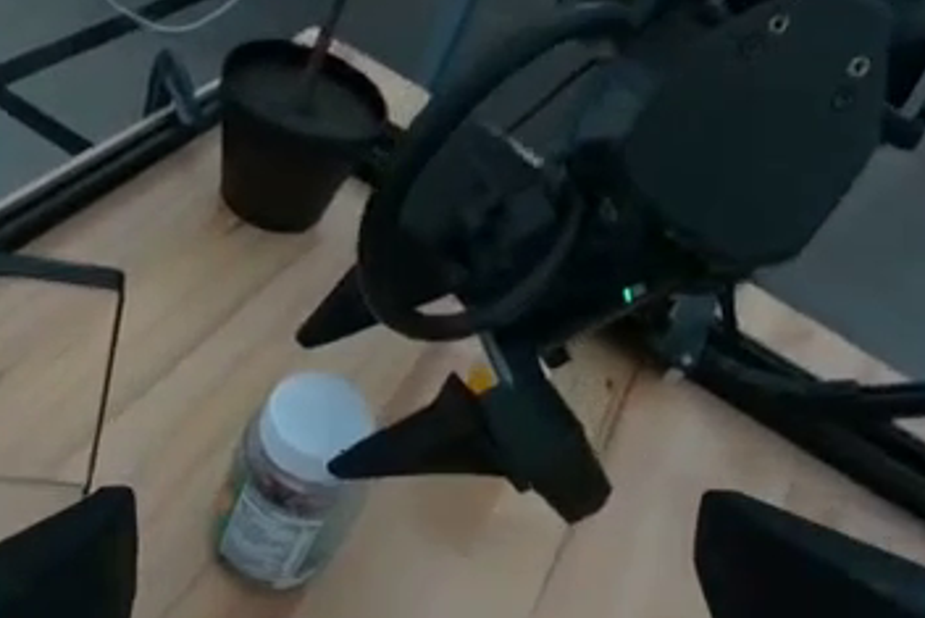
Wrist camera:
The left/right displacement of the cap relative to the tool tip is 31 millimetres left.
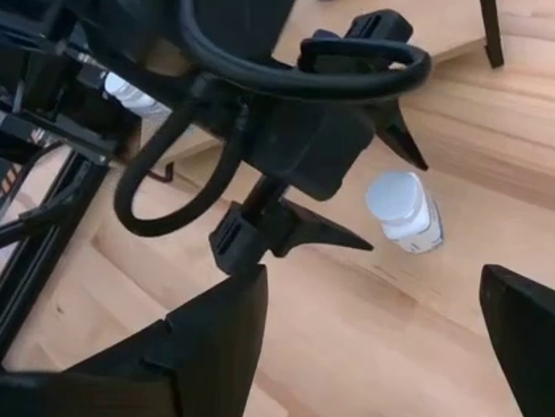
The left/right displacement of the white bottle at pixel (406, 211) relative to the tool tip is 36 millimetres right.
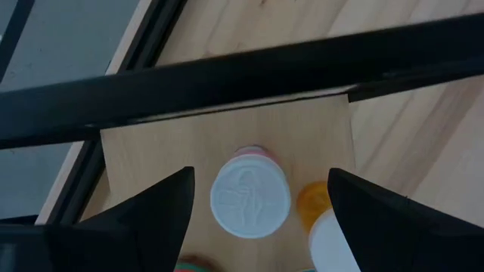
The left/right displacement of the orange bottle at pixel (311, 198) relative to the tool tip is 37 millimetres right.
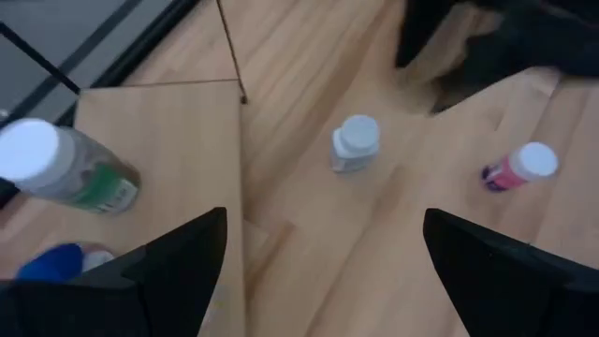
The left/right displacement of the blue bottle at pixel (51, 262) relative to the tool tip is 199 millimetres left.
